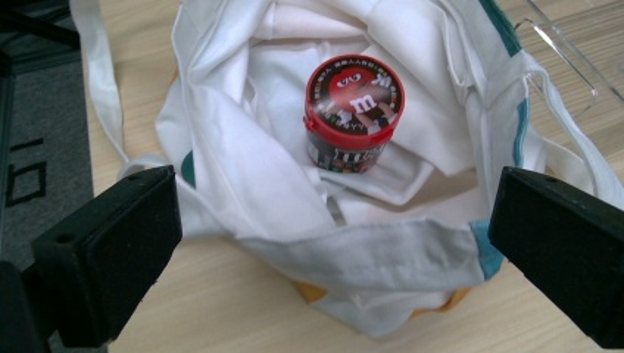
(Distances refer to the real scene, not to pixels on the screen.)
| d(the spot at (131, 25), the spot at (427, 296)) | 38.7 centimetres |
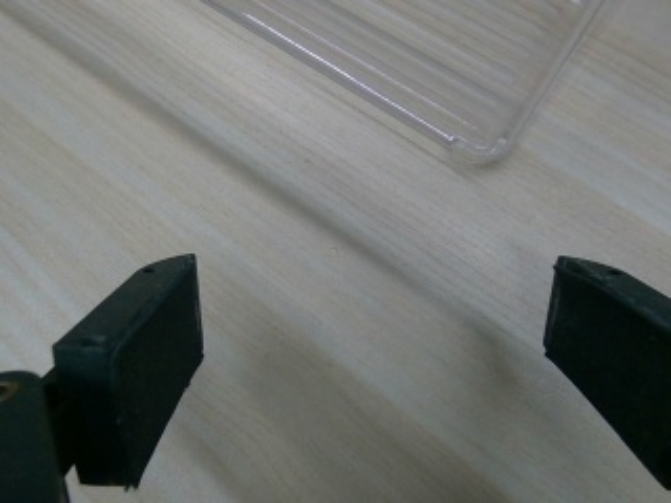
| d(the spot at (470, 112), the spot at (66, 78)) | 13.1 centimetres |
